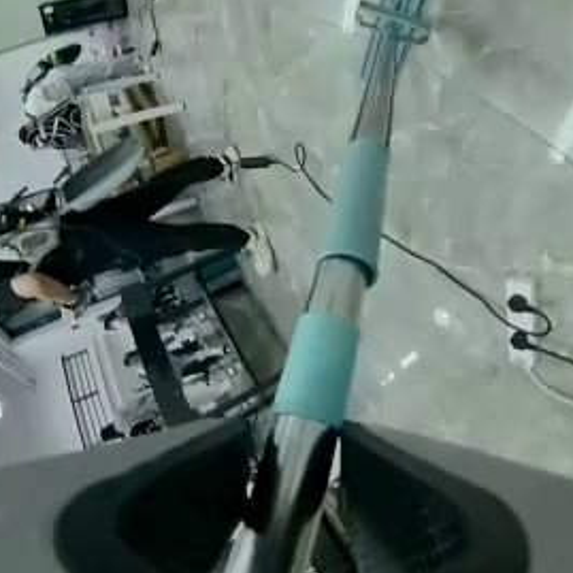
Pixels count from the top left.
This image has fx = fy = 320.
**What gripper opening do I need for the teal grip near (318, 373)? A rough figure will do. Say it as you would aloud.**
Twenty-four millimetres.

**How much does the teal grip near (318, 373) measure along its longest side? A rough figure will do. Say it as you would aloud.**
Thirty-eight millimetres.

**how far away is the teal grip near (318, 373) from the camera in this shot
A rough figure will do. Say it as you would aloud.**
One hundred ten millimetres.

